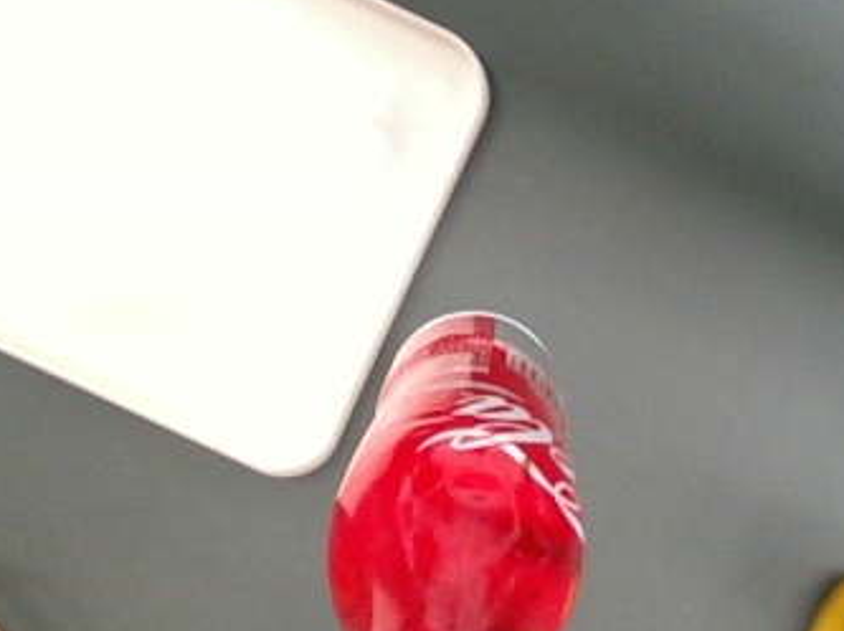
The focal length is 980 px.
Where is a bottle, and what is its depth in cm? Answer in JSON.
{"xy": [454, 576], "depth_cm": 15.6}
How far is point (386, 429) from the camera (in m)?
0.188
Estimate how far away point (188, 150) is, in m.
0.549
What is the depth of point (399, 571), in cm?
15.8
